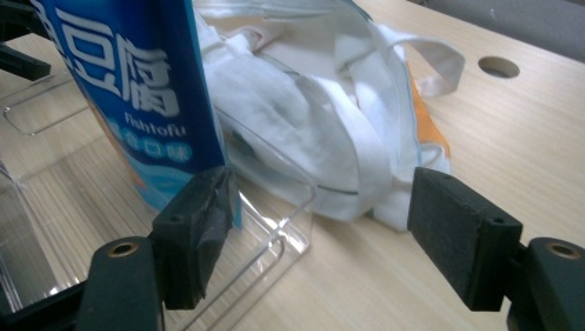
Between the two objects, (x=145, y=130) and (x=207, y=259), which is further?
(x=145, y=130)

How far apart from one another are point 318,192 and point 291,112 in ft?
0.229

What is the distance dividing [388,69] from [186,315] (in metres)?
0.255

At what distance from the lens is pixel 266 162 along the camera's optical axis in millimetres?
249

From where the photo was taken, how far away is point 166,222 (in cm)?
6.7

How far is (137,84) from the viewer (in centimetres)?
14.1

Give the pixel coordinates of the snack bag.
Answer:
(130, 88)

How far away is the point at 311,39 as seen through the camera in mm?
355

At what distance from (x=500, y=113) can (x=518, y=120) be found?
0.061ft

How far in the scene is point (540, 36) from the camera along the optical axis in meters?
1.412

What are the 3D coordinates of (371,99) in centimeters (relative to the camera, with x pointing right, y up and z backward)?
(7.0, 5.7, -26.2)

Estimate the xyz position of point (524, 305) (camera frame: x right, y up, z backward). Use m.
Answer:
(0.051, -0.030, -0.065)

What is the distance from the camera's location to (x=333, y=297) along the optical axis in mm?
220

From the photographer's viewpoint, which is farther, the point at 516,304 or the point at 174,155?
the point at 174,155

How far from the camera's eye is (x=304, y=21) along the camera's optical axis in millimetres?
325

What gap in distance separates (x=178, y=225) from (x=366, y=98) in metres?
0.229

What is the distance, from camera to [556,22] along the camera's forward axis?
147.9cm

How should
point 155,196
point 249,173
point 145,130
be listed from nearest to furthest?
point 145,130 → point 155,196 → point 249,173
